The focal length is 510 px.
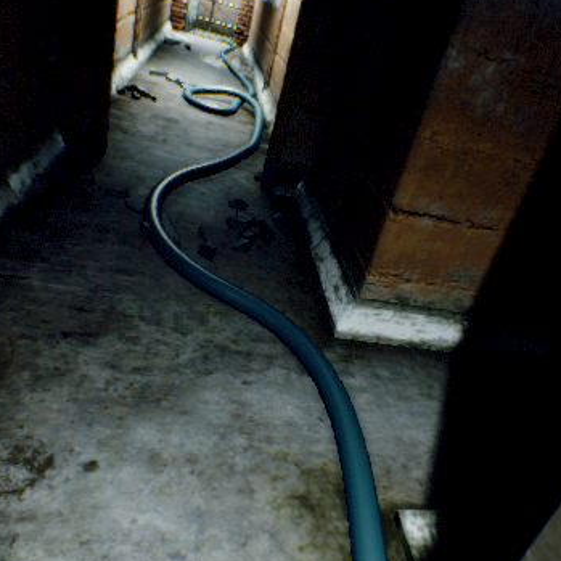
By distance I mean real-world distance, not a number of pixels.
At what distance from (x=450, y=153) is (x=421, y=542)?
141 cm

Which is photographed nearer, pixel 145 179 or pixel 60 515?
pixel 60 515

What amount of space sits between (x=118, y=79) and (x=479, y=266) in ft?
14.5

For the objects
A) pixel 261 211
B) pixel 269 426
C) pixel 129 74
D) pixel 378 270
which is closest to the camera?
pixel 269 426

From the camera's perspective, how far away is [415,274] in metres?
2.29

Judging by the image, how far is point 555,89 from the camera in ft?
6.32

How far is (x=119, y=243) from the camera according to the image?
8.53 ft

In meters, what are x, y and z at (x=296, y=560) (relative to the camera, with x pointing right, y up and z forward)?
(0.05, -0.73, 1.36)

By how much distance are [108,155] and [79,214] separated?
1.02m

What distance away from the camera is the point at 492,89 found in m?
1.90

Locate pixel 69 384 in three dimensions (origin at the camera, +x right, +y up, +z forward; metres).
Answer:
(-0.67, -0.34, 1.72)

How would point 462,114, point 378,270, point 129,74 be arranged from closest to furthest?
point 462,114 → point 378,270 → point 129,74

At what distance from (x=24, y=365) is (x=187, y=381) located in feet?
1.71

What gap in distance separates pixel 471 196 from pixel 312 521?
143 centimetres

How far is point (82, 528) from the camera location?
4.33 feet

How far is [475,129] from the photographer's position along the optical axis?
1.98 meters

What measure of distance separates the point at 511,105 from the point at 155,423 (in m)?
1.75

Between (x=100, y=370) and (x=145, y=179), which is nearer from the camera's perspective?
(x=100, y=370)

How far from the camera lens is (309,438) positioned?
174 centimetres

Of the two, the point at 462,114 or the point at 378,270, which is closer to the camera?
the point at 462,114

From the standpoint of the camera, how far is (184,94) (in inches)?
220

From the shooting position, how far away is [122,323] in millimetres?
2056

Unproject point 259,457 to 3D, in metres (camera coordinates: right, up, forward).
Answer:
(-0.06, -0.55, 1.63)
